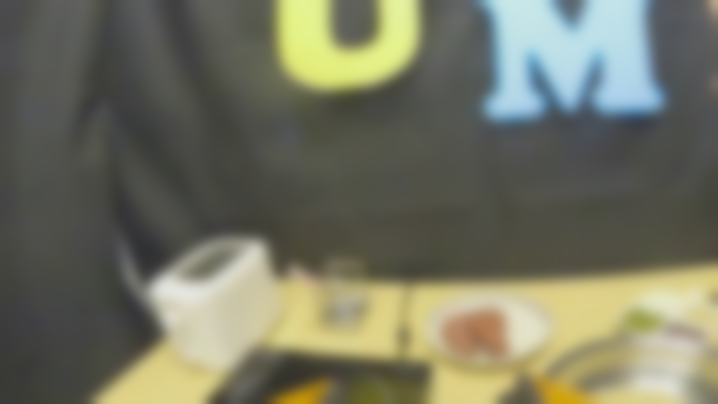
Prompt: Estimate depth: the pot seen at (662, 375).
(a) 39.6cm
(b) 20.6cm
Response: (a) 39.6cm

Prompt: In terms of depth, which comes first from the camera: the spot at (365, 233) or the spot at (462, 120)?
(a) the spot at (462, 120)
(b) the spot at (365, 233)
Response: (a) the spot at (462, 120)

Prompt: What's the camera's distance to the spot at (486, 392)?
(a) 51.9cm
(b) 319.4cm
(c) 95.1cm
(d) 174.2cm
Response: (a) 51.9cm

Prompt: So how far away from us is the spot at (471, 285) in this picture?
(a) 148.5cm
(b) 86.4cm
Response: (b) 86.4cm

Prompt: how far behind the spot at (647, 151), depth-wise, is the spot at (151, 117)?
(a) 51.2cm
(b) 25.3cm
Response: (b) 25.3cm

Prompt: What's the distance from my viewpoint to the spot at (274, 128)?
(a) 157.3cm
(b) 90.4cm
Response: (b) 90.4cm

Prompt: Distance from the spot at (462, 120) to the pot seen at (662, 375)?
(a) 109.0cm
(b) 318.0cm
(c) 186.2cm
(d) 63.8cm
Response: (d) 63.8cm

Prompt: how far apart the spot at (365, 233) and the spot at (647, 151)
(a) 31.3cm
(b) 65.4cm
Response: (b) 65.4cm

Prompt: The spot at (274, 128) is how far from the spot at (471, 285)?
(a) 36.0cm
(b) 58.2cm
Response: (b) 58.2cm

